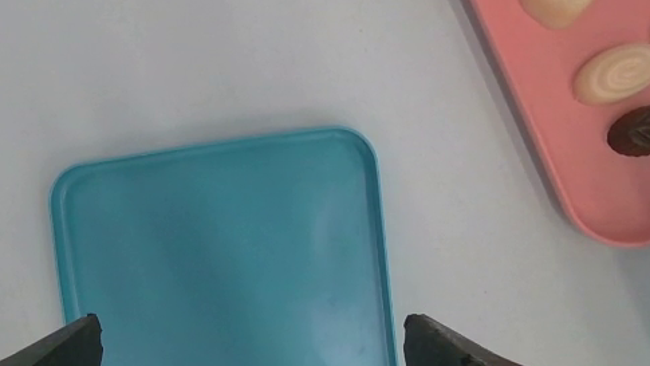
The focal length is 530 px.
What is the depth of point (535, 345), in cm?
29.4
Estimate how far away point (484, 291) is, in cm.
29.3
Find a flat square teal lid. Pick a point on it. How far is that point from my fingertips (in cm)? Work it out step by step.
Where the fingertips would meet: pixel (249, 324), depth ≈ 14.9 cm
Flat square teal lid: pixel (224, 298), depth ≈ 30.8 cm
Forward = object depth - fingertip depth = 30.8 - 14.9 = 15.9 cm
Right of the fingertips ≈ -1.7 cm
Down from the fingertips ≈ 0.4 cm
Total distance = √(forward² + right² + down²) = √(15.9² + (-1.7)² + 0.4²) = 16.0 cm
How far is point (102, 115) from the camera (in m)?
0.301
